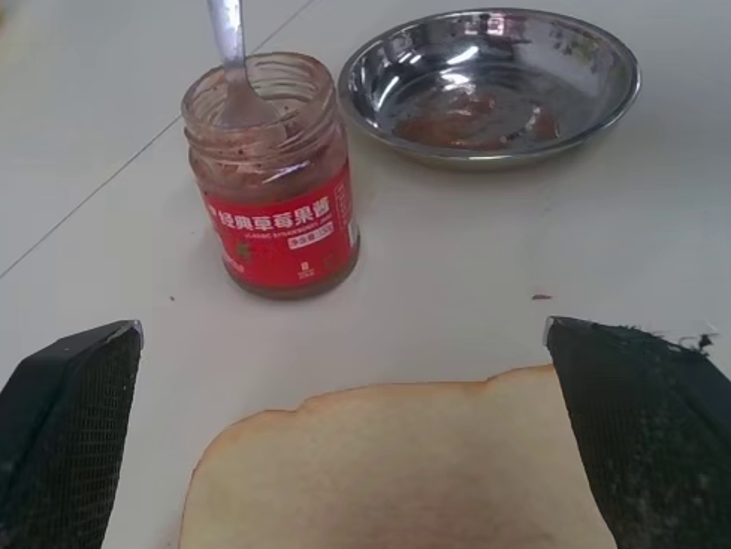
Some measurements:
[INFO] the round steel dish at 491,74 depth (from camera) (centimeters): 31.6
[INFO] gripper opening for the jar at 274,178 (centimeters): 5.1
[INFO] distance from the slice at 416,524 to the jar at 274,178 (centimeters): 11.0
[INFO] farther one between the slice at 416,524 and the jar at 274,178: jar
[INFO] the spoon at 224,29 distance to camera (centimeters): 20.2
